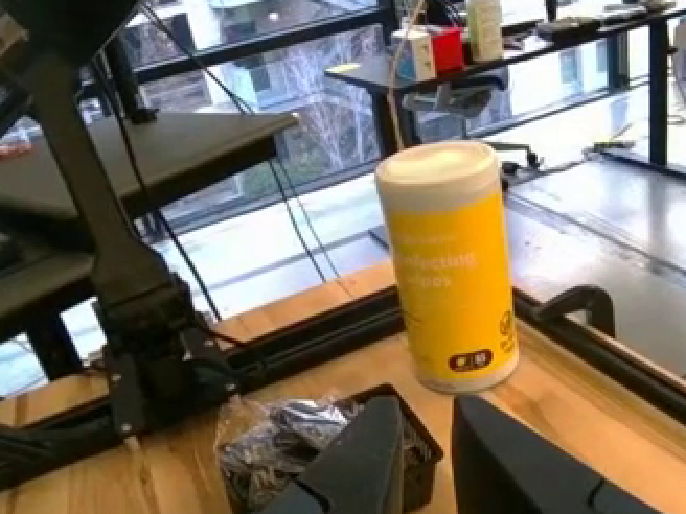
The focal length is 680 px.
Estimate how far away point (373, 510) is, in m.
0.067
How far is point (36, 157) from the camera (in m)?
1.287
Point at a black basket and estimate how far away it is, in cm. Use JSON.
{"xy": [425, 452], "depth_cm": 50.8}
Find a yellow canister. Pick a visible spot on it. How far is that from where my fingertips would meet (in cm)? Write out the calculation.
Where the fingertips would meet: pixel (437, 418), depth ≈ 10.9 cm
Yellow canister: pixel (438, 180), depth ≈ 54.6 cm
Forward = object depth − fingertip depth = 54.6 − 10.9 = 43.7 cm
Right of the fingertips ≈ 4.3 cm
Down from the fingertips ≈ -11.7 cm
Total distance = √(forward² + right² + down²) = √(43.7² + 4.3² + (-11.7)²) = 45.4 cm
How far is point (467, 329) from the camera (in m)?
0.608
